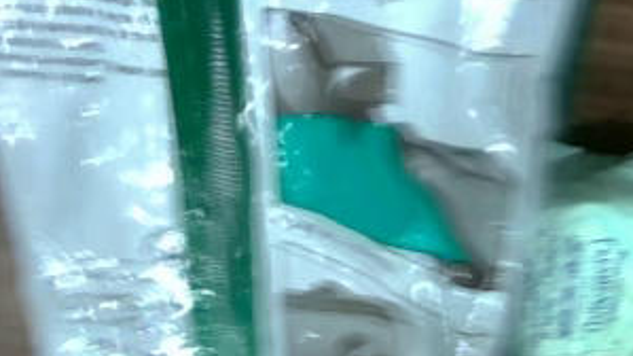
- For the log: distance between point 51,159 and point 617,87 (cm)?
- roughly 13 cm
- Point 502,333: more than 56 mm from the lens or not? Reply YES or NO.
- YES
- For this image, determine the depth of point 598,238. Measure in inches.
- About 5 in.
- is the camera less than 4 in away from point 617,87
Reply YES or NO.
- NO
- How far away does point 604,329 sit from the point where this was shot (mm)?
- 123 mm.
